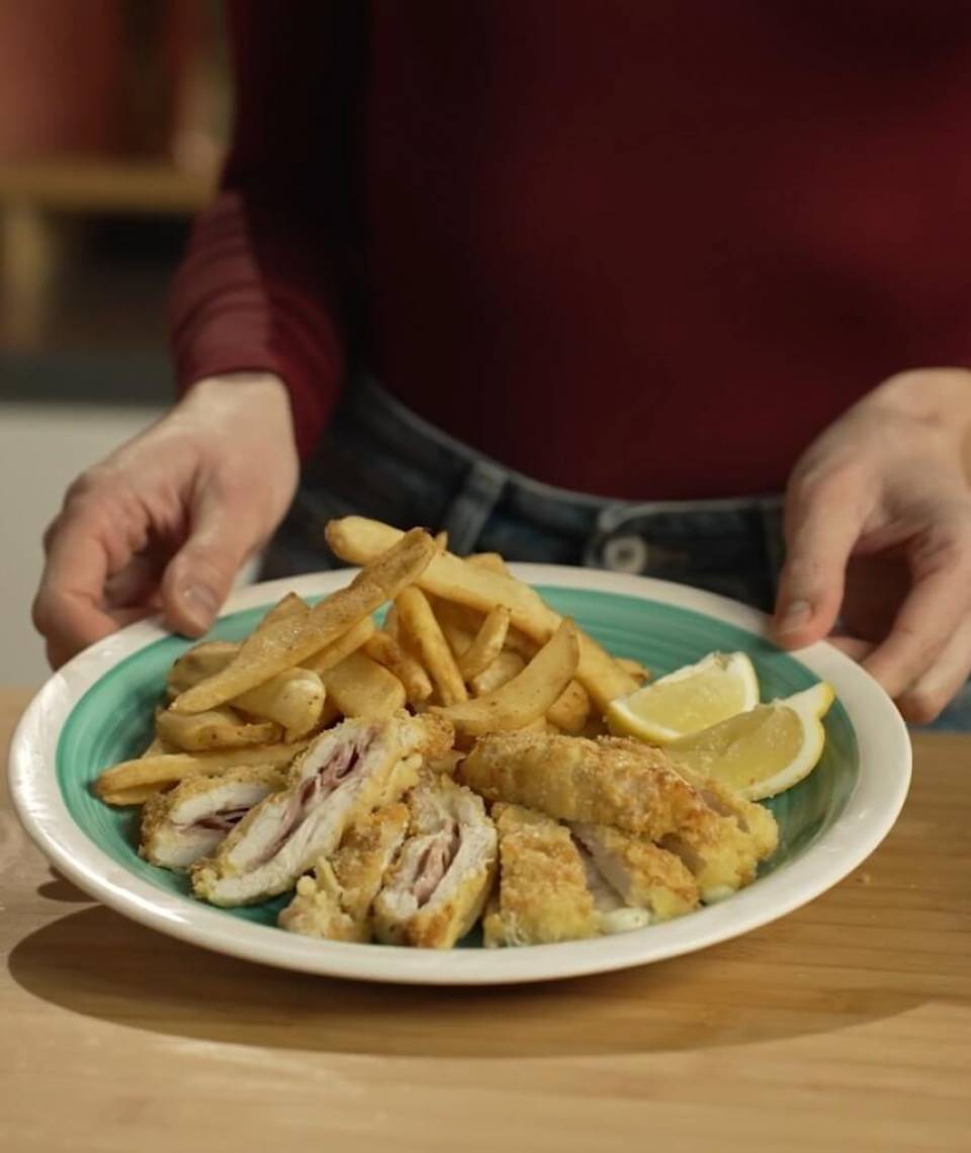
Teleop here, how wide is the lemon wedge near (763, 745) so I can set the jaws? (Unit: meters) roughly 0.027 m
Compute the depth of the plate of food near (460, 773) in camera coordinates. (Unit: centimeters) roughly 77.6 cm
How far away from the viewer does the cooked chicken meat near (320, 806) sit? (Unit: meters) roughly 0.742 m
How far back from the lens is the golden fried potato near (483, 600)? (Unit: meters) roughly 0.835 m
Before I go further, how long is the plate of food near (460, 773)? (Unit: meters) roughly 0.271 m
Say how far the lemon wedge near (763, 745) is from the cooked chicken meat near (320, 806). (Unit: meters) roughly 0.145 m
